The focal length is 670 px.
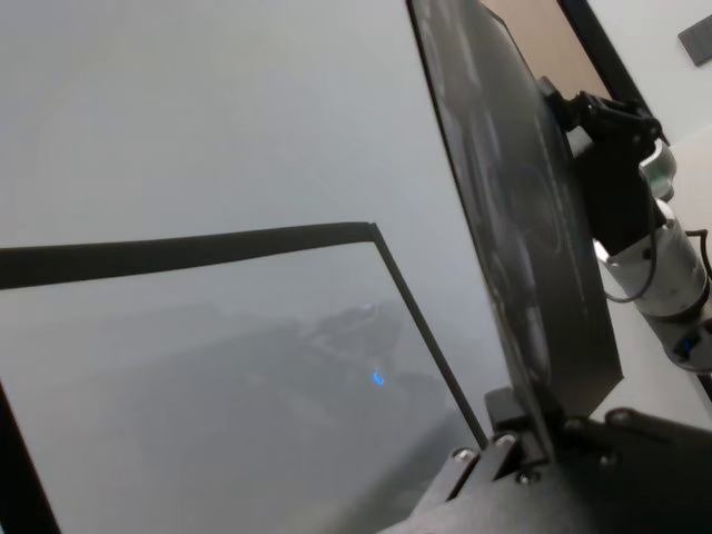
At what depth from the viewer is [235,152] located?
38.3 centimetres

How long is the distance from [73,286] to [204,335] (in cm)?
5.9

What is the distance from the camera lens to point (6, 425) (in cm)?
21.0

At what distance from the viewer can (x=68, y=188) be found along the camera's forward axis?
11.19 inches

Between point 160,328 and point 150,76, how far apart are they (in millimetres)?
155

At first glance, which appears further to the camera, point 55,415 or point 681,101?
point 681,101

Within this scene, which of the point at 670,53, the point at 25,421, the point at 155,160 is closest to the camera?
the point at 25,421

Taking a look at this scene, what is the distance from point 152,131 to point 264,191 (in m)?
0.07

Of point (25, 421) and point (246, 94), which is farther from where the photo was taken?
point (246, 94)

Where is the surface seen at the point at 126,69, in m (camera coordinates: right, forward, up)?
(-0.122, 0.347, 0.108)

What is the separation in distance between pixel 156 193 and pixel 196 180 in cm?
3.0

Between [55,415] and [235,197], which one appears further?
[235,197]

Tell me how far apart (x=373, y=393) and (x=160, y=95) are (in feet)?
0.65

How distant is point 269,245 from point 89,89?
0.374ft

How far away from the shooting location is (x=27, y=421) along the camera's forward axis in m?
0.22

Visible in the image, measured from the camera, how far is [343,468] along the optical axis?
12.89 inches

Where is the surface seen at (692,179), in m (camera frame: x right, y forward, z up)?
(0.518, 1.064, 0.158)

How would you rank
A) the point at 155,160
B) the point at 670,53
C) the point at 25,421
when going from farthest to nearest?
the point at 670,53 → the point at 155,160 → the point at 25,421

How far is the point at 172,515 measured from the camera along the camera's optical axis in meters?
0.25

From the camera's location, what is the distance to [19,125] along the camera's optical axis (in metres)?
0.28

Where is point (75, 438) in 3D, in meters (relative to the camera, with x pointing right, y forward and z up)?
(-0.098, 0.230, -0.054)

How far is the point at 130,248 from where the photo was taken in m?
0.29

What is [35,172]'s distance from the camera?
277 mm
